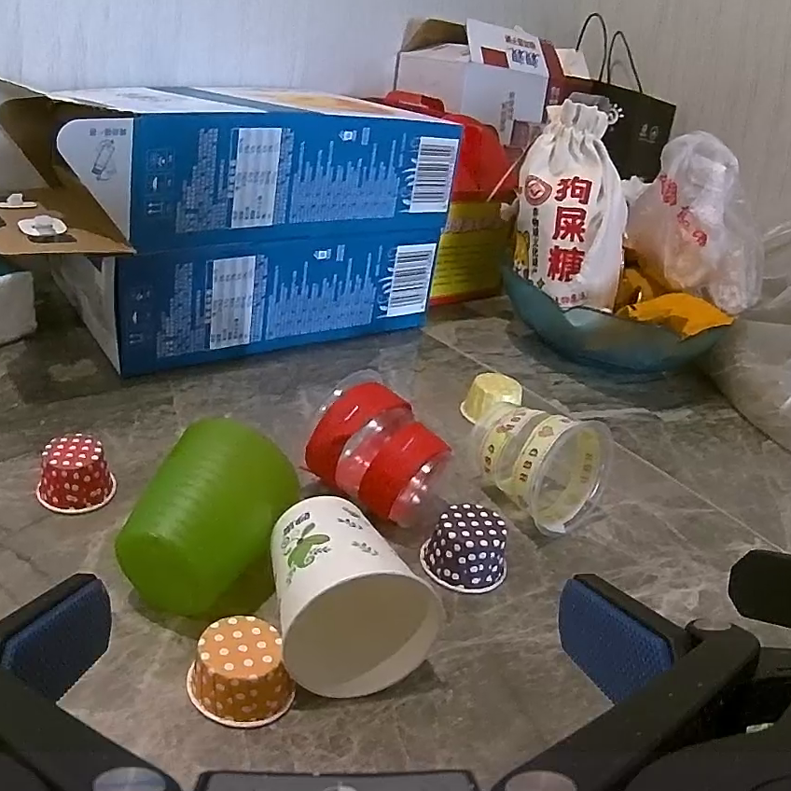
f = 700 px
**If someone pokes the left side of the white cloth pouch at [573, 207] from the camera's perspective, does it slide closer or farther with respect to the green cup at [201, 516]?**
farther

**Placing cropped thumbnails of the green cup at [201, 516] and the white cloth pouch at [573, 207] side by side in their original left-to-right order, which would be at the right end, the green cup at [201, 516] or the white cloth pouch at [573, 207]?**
the white cloth pouch

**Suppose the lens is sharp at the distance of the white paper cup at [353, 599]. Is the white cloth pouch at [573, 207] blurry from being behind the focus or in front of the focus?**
behind the focus

